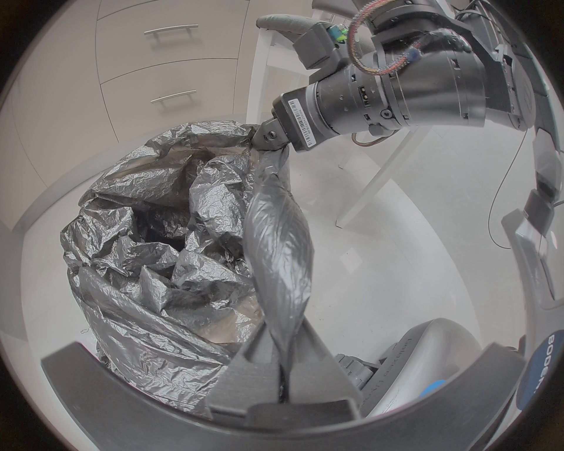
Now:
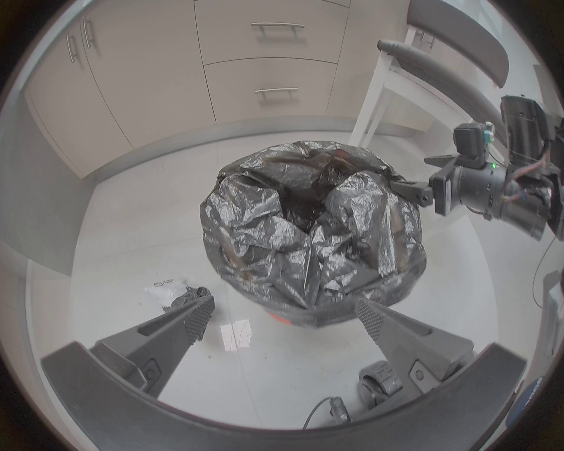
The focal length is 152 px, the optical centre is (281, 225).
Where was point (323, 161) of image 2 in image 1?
[185, 155]
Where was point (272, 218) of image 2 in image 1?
[115, 238]
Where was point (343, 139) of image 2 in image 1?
hidden
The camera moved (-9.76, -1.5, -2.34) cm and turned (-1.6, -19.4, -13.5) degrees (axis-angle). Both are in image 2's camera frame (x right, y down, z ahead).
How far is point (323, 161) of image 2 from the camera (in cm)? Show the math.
Same point in image 1: (185, 155)
Lens distortion: too large to triangulate
Estimated depth ≈ 19.9 cm
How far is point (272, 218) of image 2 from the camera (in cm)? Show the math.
Same point in image 1: (115, 238)
Lens distortion: too large to triangulate
Estimated depth ≈ 15.8 cm
